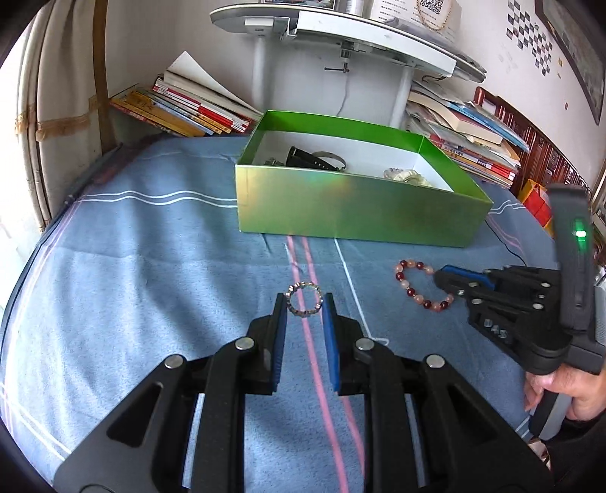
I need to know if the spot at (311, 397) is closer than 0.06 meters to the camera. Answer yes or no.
No

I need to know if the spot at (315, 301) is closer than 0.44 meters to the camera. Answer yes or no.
Yes

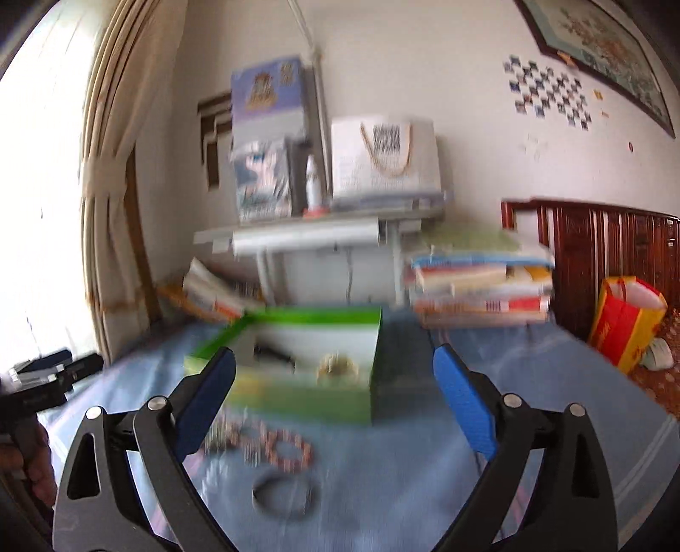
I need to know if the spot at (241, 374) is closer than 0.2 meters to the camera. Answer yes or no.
No

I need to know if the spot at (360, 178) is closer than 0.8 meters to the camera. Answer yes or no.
Yes

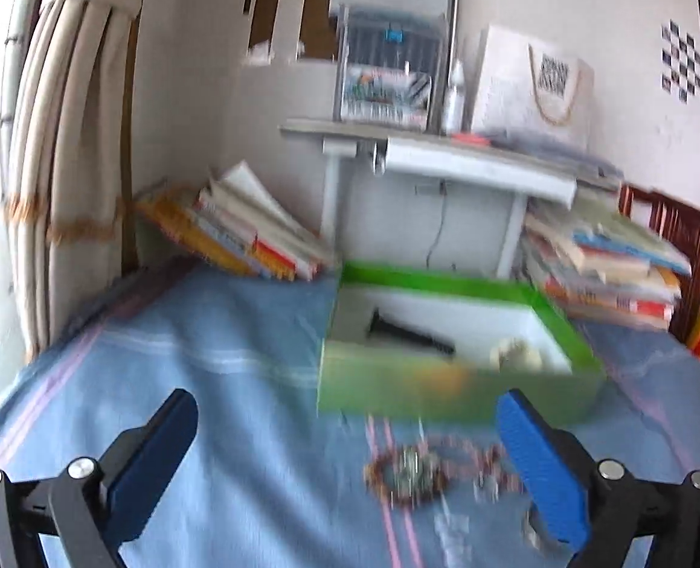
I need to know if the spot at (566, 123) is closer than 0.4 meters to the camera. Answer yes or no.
No

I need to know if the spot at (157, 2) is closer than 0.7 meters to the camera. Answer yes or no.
Yes

